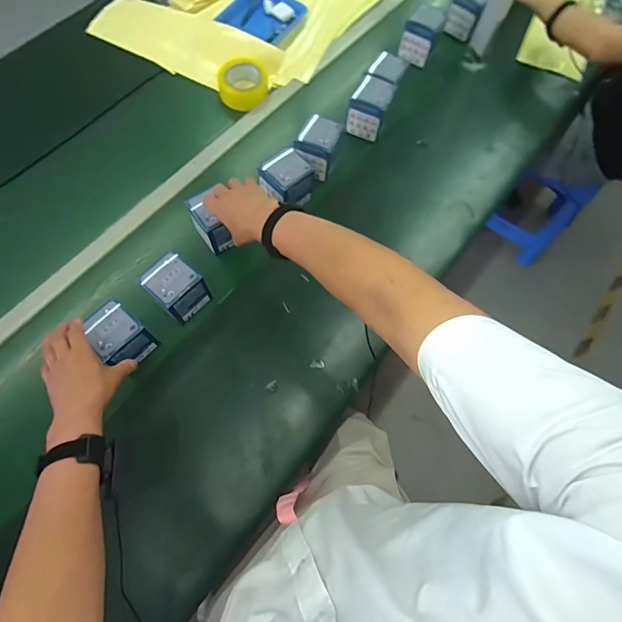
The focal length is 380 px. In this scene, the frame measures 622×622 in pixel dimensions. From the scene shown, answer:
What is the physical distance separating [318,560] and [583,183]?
1.379 m

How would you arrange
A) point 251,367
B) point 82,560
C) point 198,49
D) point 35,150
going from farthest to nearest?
1. point 198,49
2. point 35,150
3. point 251,367
4. point 82,560

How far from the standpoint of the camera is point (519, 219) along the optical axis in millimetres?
1500

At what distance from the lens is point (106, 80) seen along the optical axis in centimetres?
102.1

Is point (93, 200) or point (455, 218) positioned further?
point (93, 200)

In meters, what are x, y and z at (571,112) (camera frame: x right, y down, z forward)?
(0.726, -0.554, 1.075)

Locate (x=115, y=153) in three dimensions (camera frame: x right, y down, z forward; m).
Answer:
(-0.534, -0.430, 1.027)

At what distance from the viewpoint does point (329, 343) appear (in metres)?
0.771

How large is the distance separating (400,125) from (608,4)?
3.147 feet

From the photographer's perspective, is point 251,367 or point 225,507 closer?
point 225,507

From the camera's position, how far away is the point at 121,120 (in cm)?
100.2

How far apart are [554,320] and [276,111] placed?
1507 millimetres

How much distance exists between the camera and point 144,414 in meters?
0.668

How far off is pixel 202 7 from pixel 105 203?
62.0cm

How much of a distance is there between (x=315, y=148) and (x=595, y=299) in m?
1.569

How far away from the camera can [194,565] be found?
0.618 meters

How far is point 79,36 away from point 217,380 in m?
0.986

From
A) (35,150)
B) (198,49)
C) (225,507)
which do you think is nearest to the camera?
(225,507)

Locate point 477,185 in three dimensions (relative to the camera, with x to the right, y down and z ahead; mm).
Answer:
(370, -278, 850)

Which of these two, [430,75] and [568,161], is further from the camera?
[568,161]

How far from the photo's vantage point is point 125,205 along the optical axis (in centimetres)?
108.5

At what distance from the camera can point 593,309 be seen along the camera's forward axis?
1.681m

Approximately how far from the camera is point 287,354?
2.497 feet
